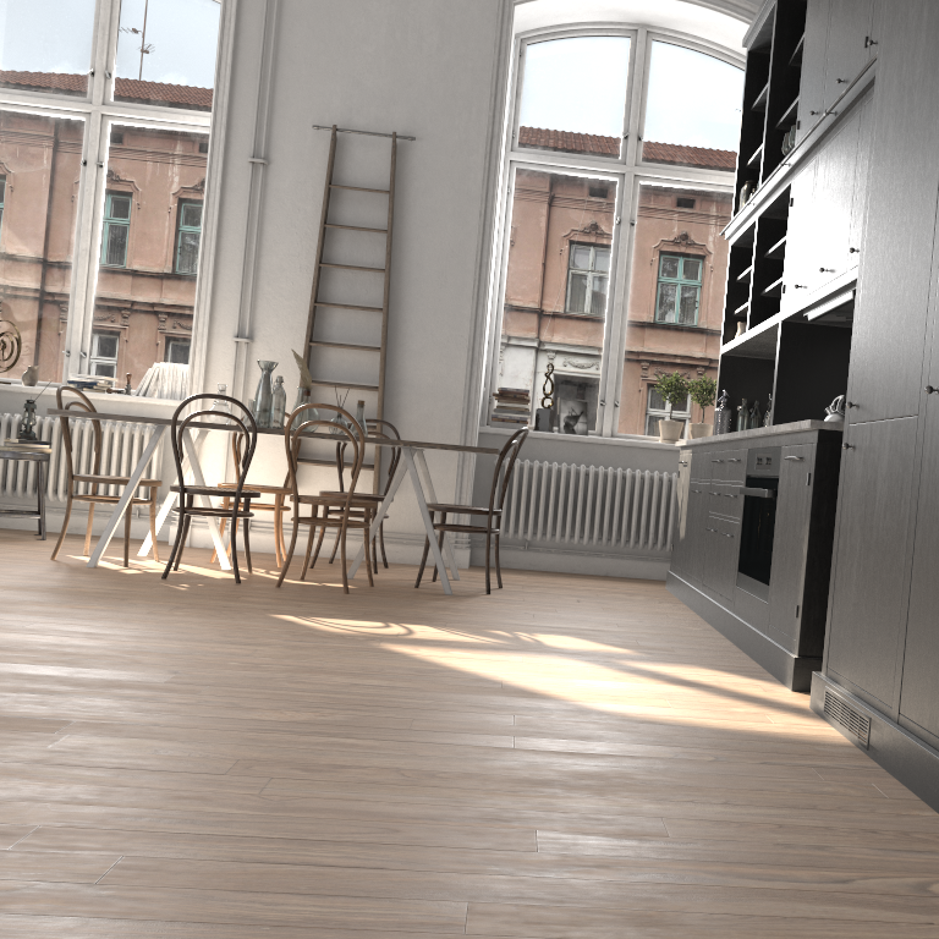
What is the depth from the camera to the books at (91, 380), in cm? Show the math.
Edge pixels: (67, 380), (114, 380)
Physical span across the view: about 31.8 cm
Span in the image = 114 - 67 = 47 px
Focal length: about 1080 px
Depth = focal length * physical span / span in the image = 1080 * 31.8 / 47 = 730.7 cm
